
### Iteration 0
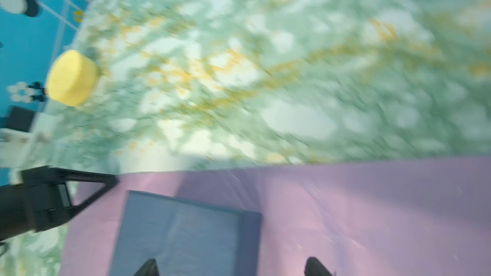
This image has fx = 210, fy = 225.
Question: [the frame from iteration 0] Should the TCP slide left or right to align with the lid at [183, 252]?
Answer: Left.

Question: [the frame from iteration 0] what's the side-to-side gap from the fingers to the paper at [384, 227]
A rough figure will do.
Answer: Right by 14 cm.


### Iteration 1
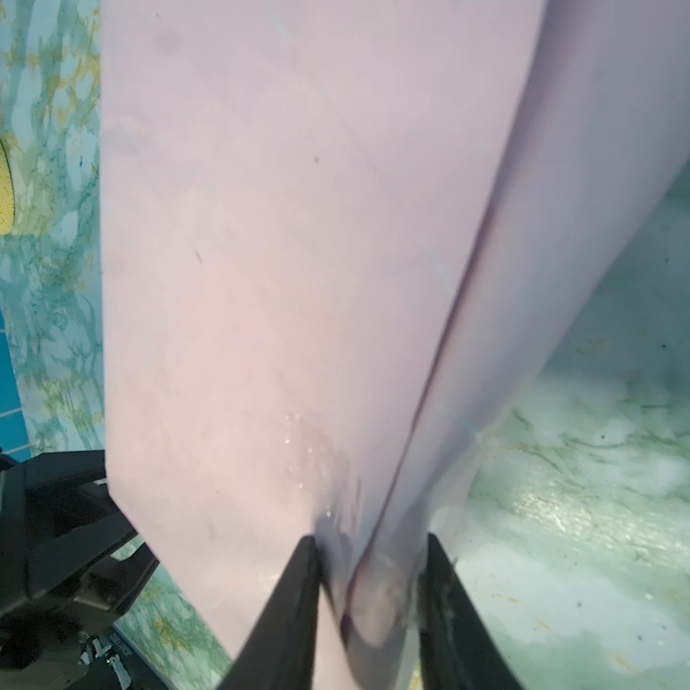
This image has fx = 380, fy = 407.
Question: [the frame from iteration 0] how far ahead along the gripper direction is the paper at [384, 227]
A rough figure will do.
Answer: 8 cm.


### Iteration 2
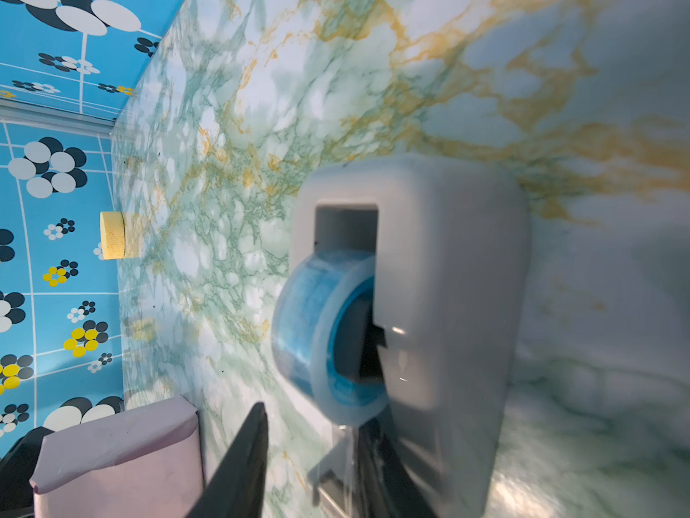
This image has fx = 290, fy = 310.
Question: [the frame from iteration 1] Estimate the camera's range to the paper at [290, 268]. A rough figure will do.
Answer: 9 cm.

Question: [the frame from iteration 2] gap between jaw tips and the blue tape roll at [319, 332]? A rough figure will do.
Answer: 4 cm.

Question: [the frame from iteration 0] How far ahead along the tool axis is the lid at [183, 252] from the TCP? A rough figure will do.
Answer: 6 cm.

